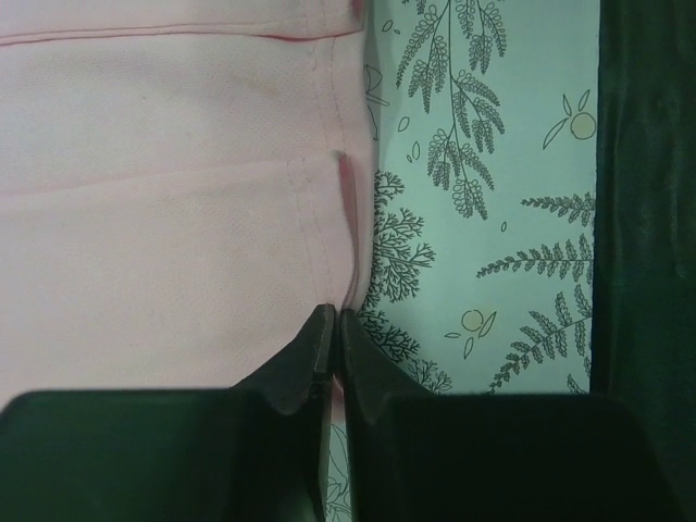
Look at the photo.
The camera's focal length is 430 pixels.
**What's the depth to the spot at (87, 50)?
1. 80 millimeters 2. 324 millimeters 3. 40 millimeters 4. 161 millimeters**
4

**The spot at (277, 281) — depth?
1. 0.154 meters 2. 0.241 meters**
1

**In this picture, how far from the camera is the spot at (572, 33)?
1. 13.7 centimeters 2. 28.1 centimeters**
1

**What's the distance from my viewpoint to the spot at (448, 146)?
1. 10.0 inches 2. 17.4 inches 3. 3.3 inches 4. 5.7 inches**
4

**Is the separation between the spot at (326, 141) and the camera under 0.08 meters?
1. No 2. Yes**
1

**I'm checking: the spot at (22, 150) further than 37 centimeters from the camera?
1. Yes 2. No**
2

